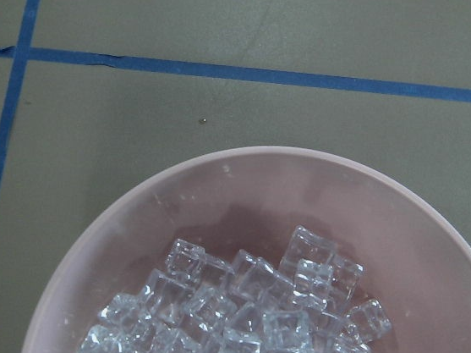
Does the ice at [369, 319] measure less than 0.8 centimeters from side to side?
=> No
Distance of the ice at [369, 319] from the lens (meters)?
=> 0.224
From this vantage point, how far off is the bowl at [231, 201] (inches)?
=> 8.3
